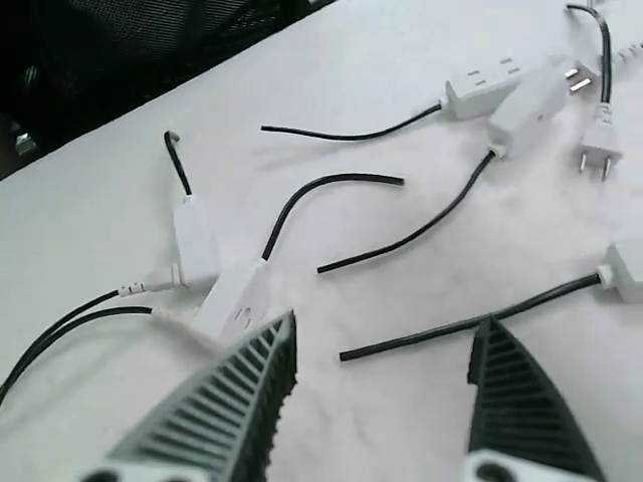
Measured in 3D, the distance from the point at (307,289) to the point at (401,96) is 0.134 metres.
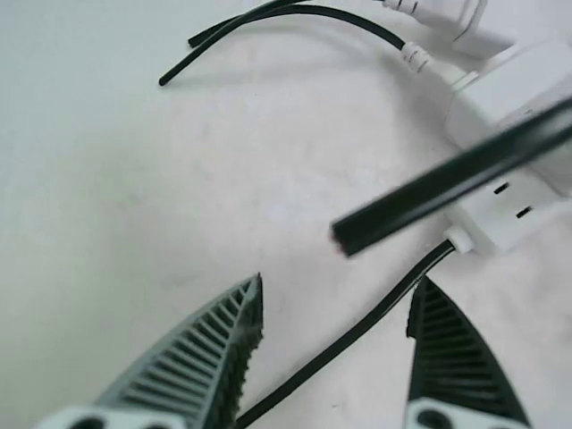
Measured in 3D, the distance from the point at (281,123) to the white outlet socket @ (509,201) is 0.095 metres.
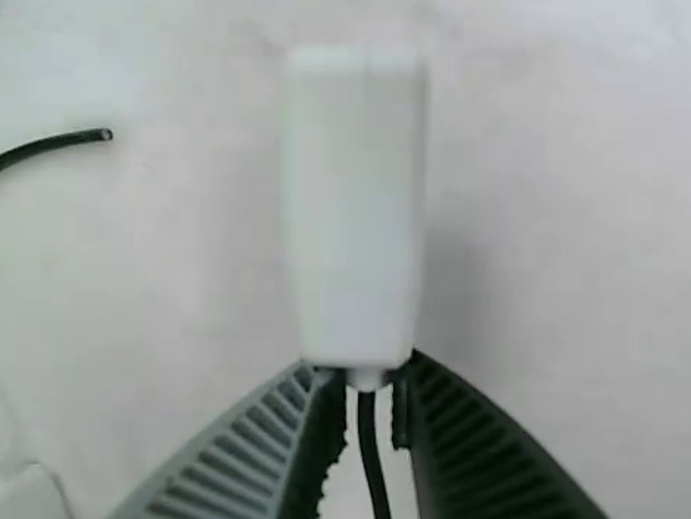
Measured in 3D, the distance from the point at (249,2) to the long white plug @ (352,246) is 0.069 metres.
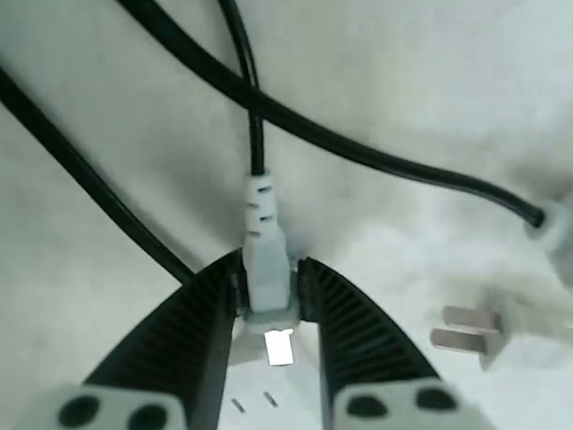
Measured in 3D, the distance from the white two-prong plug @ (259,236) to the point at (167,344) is 0.035 metres.
